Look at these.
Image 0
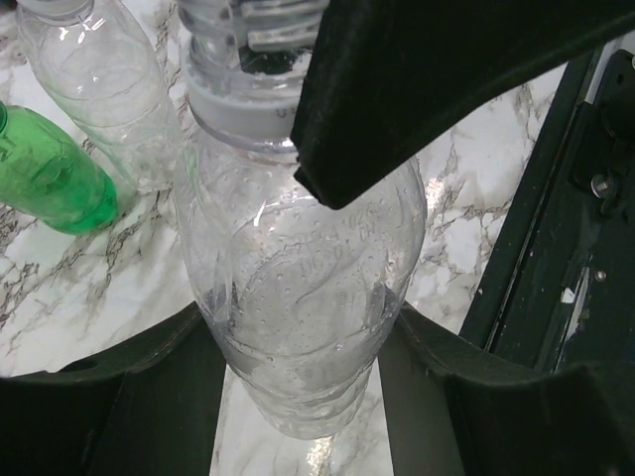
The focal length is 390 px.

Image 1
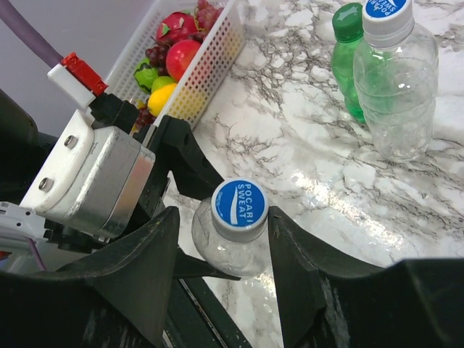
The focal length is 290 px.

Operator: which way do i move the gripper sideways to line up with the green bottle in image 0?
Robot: Left
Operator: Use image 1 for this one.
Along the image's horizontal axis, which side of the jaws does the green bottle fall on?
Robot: Right
